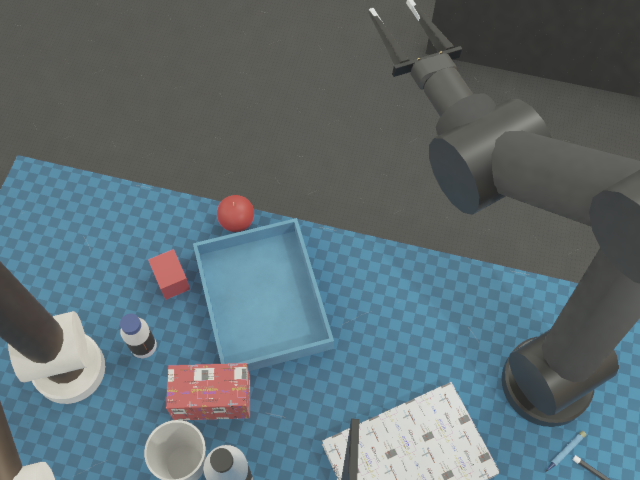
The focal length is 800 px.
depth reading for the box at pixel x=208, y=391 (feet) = 3.9
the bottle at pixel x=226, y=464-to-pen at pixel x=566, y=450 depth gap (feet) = 0.6
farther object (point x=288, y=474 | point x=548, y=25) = point x=548, y=25
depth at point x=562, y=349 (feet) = 3.5
